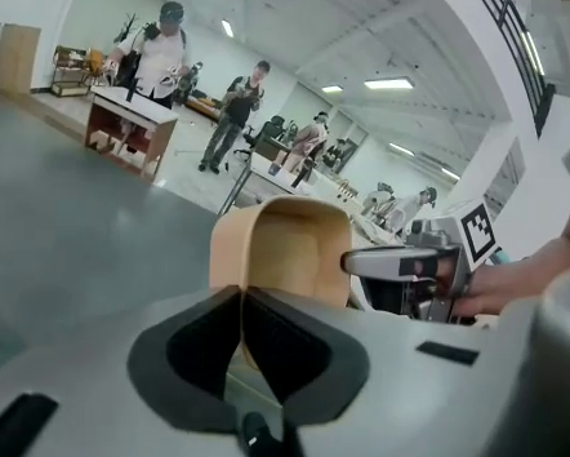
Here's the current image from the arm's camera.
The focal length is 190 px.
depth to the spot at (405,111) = 339 cm
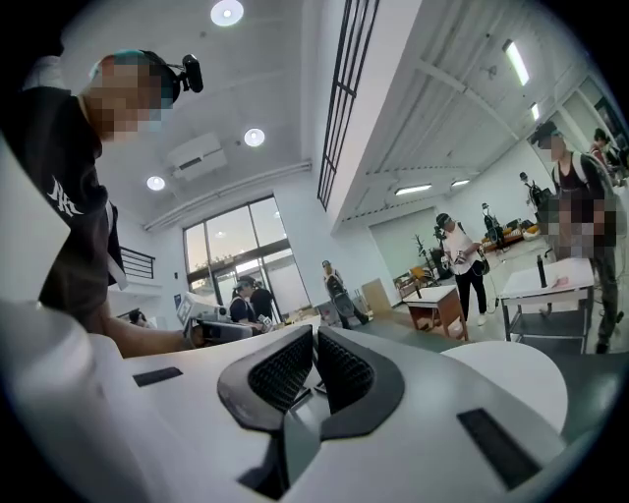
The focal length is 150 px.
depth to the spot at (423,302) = 149 cm
